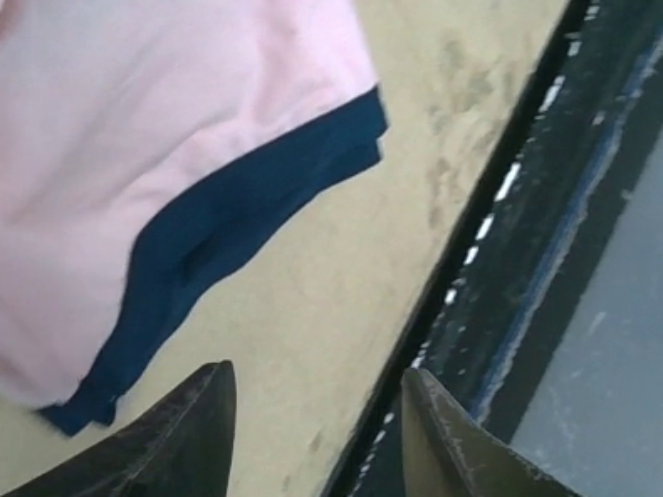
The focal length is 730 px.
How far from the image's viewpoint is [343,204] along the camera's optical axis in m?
0.26

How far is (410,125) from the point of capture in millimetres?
270

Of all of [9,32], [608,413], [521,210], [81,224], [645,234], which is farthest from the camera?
[608,413]

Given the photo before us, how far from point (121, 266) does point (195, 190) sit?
0.095 feet

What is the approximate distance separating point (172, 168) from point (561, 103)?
0.670ft

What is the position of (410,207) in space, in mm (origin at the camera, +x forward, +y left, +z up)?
(283, -31, 16)

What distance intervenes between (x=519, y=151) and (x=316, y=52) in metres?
0.15

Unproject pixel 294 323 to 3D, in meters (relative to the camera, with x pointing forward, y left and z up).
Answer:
(0.258, 0.013, -0.027)

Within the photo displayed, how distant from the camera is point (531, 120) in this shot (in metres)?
0.33

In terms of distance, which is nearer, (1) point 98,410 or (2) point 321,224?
(1) point 98,410

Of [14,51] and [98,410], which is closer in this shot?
[14,51]

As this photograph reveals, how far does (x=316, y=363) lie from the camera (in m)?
0.27

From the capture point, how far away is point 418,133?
275mm

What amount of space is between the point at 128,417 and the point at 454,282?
15.4cm

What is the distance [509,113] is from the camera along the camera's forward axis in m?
0.31

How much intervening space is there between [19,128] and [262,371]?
4.68 inches

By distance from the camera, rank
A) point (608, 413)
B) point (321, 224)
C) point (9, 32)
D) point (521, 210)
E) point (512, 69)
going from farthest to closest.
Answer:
point (608, 413), point (521, 210), point (512, 69), point (321, 224), point (9, 32)

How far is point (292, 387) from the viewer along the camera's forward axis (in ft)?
0.88

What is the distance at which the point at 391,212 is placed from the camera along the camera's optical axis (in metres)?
0.28

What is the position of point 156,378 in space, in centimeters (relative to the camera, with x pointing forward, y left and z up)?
(22.3, 5.3, -4.0)

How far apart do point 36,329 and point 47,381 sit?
0.052 ft

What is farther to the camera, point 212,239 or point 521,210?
point 521,210

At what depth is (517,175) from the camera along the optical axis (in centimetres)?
32.5
